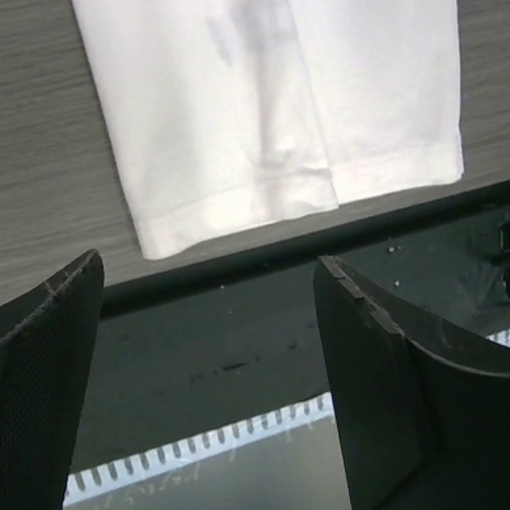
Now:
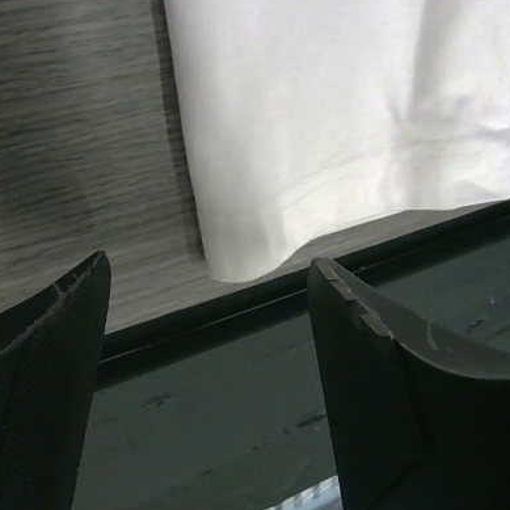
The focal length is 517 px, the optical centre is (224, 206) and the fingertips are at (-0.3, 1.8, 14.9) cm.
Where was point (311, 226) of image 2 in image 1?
[203, 229]
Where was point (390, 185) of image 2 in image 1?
[256, 205]
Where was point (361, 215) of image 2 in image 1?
[238, 223]
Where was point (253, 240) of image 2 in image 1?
[166, 236]
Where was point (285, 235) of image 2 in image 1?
[185, 234]
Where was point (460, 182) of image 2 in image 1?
[295, 201]
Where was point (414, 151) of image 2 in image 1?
[267, 184]
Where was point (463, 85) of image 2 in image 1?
[287, 144]
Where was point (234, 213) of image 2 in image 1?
[152, 219]
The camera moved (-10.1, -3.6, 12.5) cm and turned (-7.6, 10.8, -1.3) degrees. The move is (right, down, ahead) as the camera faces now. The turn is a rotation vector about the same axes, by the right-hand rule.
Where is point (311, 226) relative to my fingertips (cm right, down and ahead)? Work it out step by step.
In image 1: (203, 229)
Lens distortion: small
Corrected for the turn = (203, 229) rotated by (7.6, -10.8, 1.3) degrees = (103, 158)
Shift in x = 103 - 311 = -208 px
Pixels from centre = 103 - 224 = -121 px
Depth = (focal length * move right - pixels from centre * move ahead) / shift = (517 * (-10.1) - (-121) * 12.5) / (-208) = (-5221.7 - (-1512.5)) / (-208) = -3709.2 / (-208) = 17.8 cm
Right of the camera = (x - centre x) * depth / focal length = (311 - 224) * 17.8 / 517 = 3.0 cm
Down from the camera = (y - centre y) * depth / focal length = (226 - 206) * 17.8 / 517 = 0.7 cm
From the fingertips = (right, down, depth) - fingertips = (3.0, 0.7, 17.8) - (-0.3, 1.8, 14.9) = (3.3, -1.1, 2.9) cm
Between the fingers? no
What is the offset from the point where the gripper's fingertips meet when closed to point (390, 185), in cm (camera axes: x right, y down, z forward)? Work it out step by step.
In image 1: (256, 205)
Lens distortion: small
Corrected for the turn = (256, 205) rotated by (7.6, -10.8, 1.3) degrees = (159, 135)
Shift in x = 159 - 390 = -231 px
Pixels from centre = 159 - 224 = -65 px
Depth = (focal length * move right - pixels from centre * move ahead) / shift = (517 * (-10.1) - (-65) * 12.5) / (-231) = (-5221.7 - (-812.5)) / (-231) = -4409.2 / (-231) = 19.1 cm
Right of the camera = (x - centre x) * depth / focal length = (390 - 224) * 19.1 / 517 = 6.1 cm
Down from the camera = (y - centre y) * depth / focal length = (185 - 206) * 19.1 / 517 = -0.8 cm
From the fingertips = (right, down, depth) - fingertips = (6.1, -0.8, 19.1) - (-0.3, 1.8, 14.9) = (6.4, -2.6, 4.2) cm
Between the fingers? no
